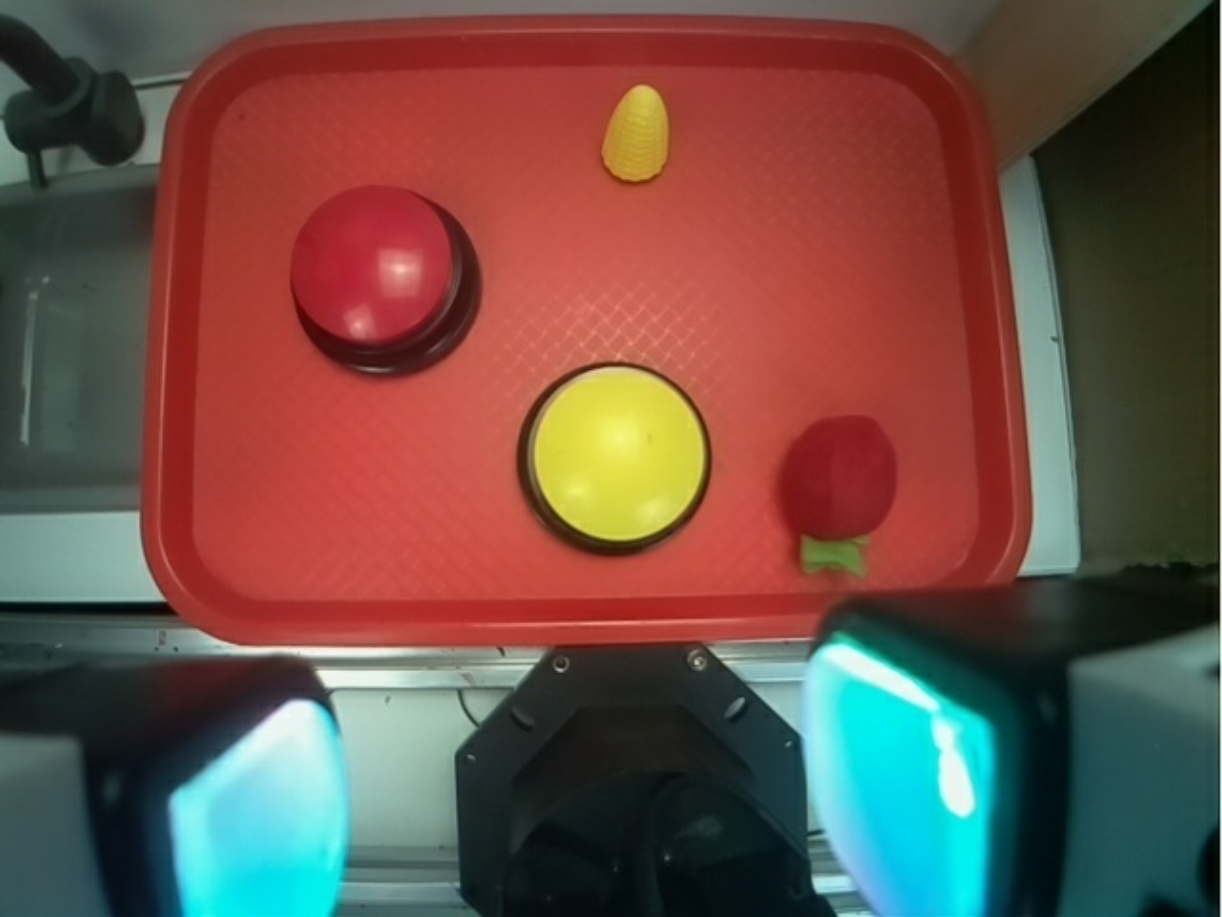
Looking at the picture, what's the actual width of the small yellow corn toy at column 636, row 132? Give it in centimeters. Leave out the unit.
2.9
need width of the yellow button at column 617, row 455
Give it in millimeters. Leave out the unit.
80
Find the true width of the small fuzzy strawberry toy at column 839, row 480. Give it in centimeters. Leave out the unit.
4.7
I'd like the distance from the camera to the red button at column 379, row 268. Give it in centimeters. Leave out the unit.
25.8
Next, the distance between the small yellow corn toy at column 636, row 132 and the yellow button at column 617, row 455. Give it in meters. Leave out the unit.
0.145
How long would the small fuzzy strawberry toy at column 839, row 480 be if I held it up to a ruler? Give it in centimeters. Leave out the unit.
7.1
